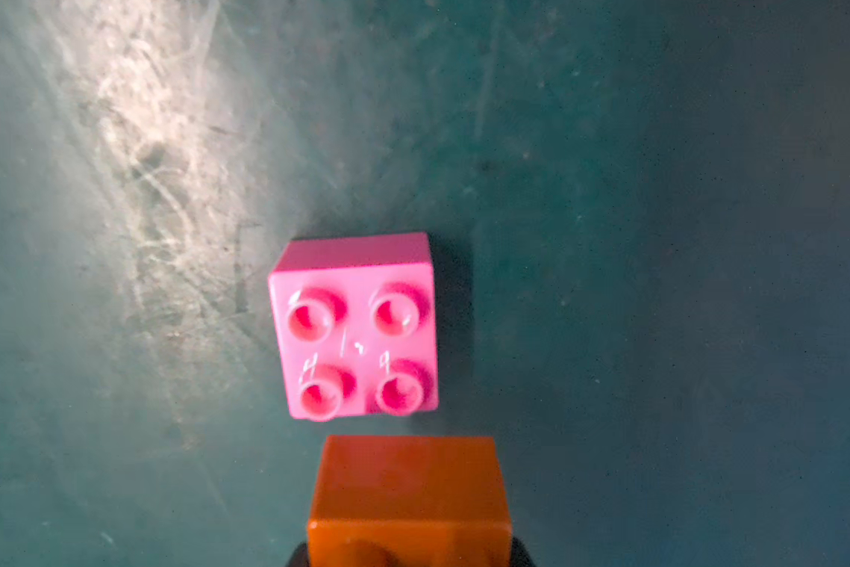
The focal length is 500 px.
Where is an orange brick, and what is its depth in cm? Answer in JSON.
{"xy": [407, 492], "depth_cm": 8.1}
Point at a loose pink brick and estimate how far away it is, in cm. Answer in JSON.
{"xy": [354, 327], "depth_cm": 9.9}
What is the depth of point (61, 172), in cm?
10.6
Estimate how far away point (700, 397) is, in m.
0.130
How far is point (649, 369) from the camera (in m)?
0.126
